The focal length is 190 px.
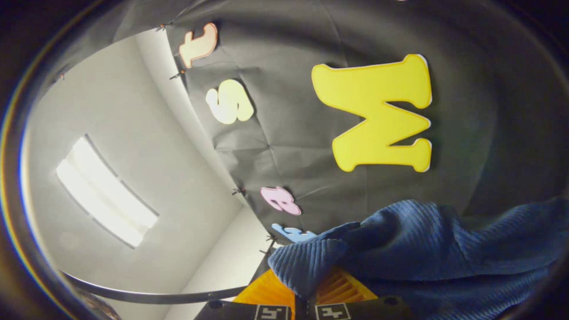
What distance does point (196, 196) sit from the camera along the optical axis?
199.0cm

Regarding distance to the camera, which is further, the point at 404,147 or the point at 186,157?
the point at 186,157

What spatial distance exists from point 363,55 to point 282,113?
1.128ft

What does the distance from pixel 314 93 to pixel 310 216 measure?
63.0 cm

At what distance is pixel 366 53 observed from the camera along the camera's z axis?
1.121 ft

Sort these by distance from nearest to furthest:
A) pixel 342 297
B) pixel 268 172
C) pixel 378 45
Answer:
1. pixel 342 297
2. pixel 378 45
3. pixel 268 172

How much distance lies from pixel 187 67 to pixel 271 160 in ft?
2.31

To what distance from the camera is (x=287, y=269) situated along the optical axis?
9.1 centimetres

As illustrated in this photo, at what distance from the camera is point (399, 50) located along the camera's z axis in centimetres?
28.8

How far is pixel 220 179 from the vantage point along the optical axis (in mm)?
2246

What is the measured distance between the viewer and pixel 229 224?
2.33 meters

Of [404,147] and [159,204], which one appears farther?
[159,204]

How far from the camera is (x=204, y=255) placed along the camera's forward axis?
1.97 metres

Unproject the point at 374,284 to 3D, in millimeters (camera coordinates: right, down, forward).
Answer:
(63, 101, 96)

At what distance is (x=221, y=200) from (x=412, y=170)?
2229mm

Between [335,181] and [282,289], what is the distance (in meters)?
0.59

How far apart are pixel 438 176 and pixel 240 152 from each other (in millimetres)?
828

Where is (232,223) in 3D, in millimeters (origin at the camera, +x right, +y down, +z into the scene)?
(-734, 964, 2381)

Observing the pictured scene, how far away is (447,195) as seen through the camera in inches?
15.44

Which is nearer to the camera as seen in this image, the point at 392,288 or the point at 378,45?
the point at 392,288

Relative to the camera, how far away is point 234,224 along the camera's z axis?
2.36 meters

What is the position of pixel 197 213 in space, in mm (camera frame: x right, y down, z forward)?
(-1054, 687, 1986)

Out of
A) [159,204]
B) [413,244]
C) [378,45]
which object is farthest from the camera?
[159,204]
